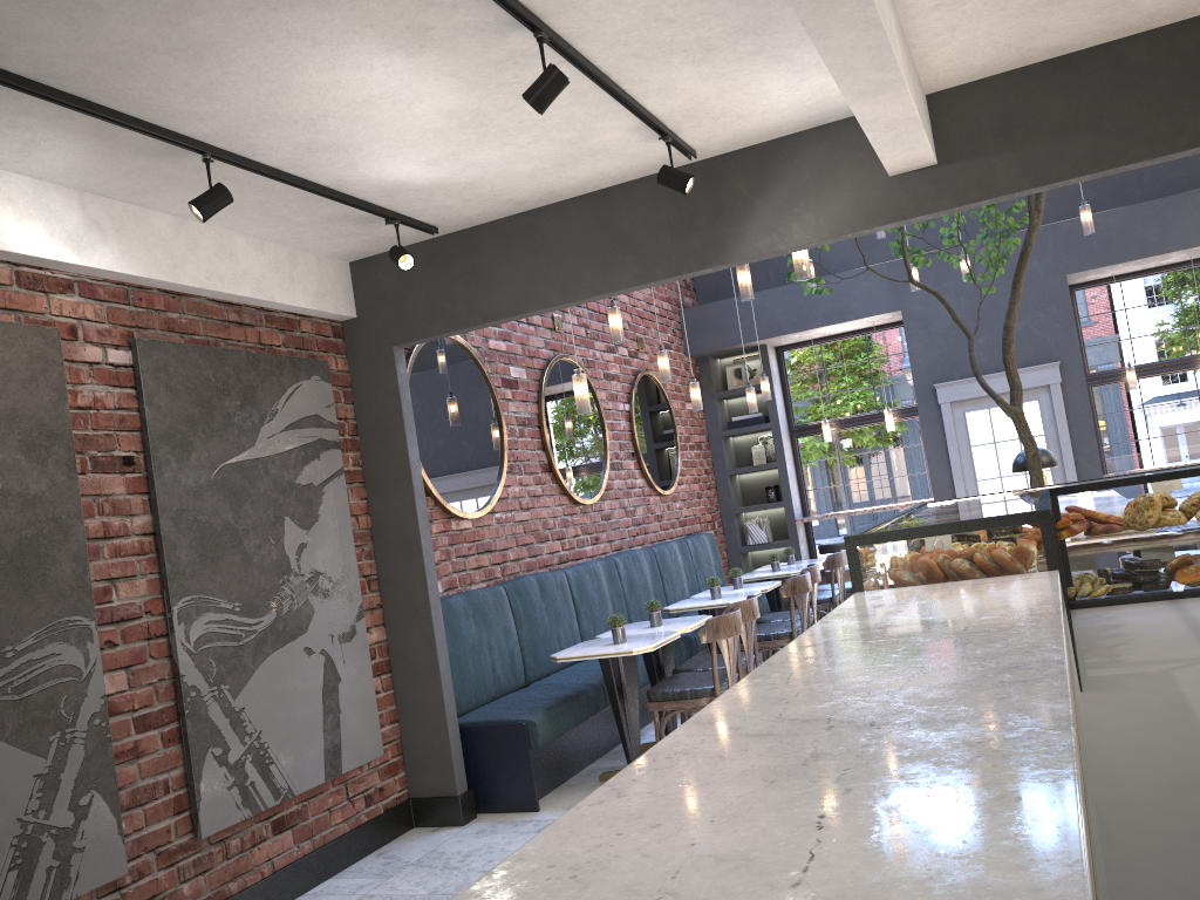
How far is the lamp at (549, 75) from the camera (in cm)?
322.7
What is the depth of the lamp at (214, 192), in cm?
375.6
